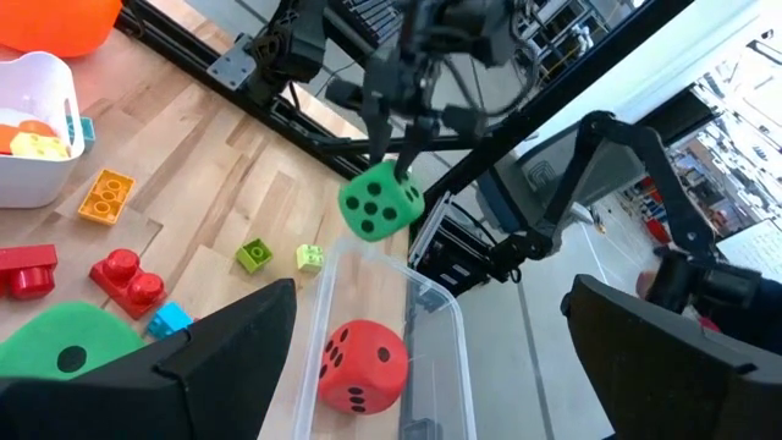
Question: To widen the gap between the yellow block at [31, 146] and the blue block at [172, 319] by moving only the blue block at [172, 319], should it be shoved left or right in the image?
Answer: right

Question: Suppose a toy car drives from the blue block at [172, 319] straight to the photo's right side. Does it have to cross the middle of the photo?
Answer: yes

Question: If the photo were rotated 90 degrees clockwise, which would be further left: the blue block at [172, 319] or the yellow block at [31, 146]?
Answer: the blue block

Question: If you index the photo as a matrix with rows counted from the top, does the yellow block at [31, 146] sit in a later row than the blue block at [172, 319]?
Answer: no

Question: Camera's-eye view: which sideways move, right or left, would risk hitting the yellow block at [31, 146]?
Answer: left

